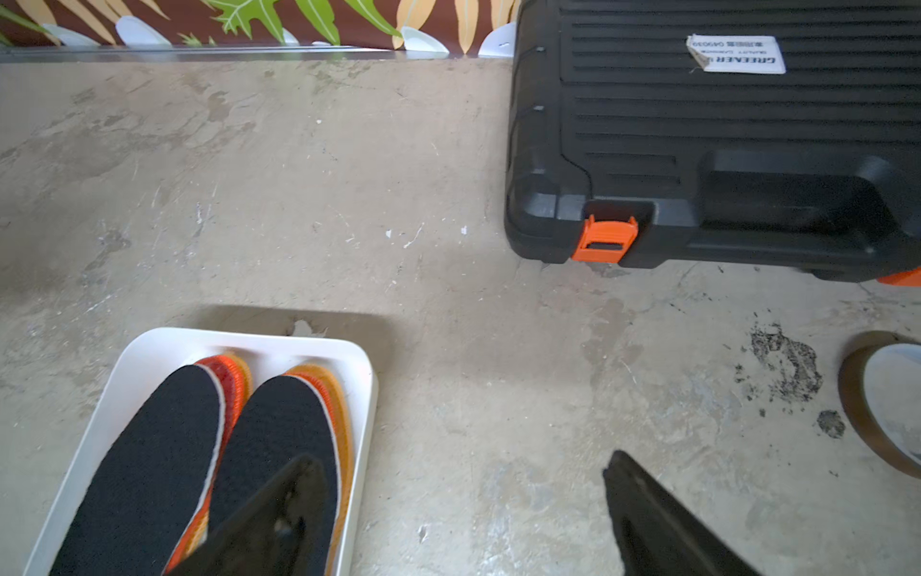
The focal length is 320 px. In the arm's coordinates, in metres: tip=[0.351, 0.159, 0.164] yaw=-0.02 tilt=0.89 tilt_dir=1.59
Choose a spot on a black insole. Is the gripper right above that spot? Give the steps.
Black insole: at (284, 425)
Spot straight below the gripper: (470, 456)
Gap right in the picture ≈ -0.127 m
Gap up in the picture ≈ 0.017 m
Picture right, in the arm's axes = (cos(yaw), sin(yaw)) = (cos(-0.02), sin(-0.02)) = (1.000, -0.020)
Picture up, in the arm's axes = (-sin(yaw), cos(yaw)) = (0.020, 1.000)
Move = gap right · picture right + gap up · picture up = -0.127 · (1.000, -0.020) + 0.017 · (0.020, 1.000) = (-0.127, 0.020) m
Goal = tip + move = (0.351, 0.159) + (-0.127, 0.020) = (0.224, 0.179) m
Length of the move = √((-0.127)² + 0.020²) = 0.129 m
Lined up (within 0.02 m)? 0.129 ≥ 0.02, so no
